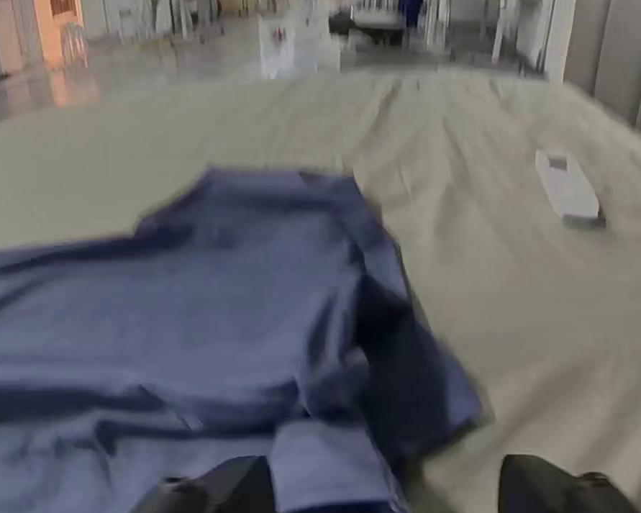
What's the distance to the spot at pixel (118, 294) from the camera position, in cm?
Roughly 31.5cm.

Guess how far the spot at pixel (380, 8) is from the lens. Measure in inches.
Roughly 135.8in.

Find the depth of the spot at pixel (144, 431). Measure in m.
Roughly 0.220m.

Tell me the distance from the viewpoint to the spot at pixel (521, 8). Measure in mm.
Roughly 3134mm.

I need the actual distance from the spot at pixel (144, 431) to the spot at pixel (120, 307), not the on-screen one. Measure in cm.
Roughly 11.8cm.

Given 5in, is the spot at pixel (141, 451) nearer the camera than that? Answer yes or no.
No.

